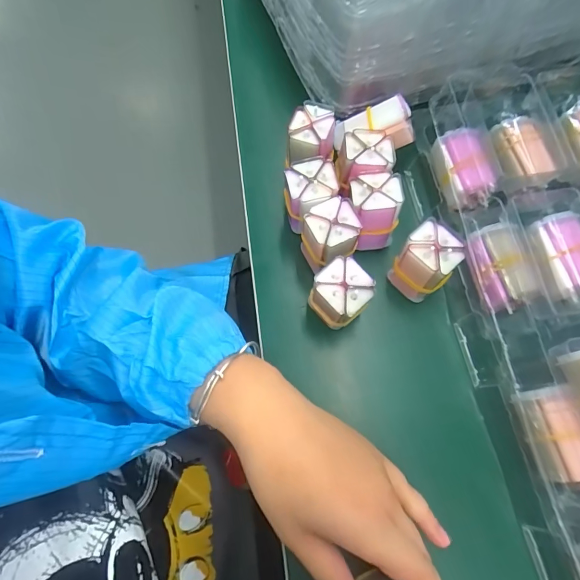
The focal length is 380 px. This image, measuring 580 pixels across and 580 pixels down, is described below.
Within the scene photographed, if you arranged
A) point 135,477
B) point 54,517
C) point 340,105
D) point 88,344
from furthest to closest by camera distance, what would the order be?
point 340,105, point 135,477, point 88,344, point 54,517

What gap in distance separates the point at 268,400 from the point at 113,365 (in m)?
0.10

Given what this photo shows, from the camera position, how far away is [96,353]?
0.808 feet

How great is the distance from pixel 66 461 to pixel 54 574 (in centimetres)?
5.9

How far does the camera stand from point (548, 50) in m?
0.34

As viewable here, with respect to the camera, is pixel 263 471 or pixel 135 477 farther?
pixel 135 477

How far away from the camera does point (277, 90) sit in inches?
16.73

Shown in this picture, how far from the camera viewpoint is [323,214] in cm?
26.0

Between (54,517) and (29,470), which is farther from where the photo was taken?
(54,517)

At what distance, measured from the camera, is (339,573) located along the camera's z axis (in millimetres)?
207

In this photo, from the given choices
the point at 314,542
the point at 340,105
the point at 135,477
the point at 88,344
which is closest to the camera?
the point at 314,542

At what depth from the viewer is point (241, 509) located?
18.80 inches

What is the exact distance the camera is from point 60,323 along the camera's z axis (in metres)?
0.25

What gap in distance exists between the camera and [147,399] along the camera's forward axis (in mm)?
232

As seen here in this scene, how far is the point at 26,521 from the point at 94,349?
96 mm

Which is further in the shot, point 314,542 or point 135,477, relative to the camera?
point 135,477

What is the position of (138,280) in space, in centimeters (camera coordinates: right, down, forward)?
(-10.6, -0.7, 26.8)

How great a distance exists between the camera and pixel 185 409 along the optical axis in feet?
0.79

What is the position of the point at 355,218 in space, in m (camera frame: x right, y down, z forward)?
(0.045, -0.049, 0.263)

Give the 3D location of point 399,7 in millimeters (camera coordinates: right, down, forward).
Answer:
(77, -198, 269)

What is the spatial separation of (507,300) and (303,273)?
0.16 metres

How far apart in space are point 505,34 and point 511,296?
0.697 ft

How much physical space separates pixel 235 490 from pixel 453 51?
0.51 m
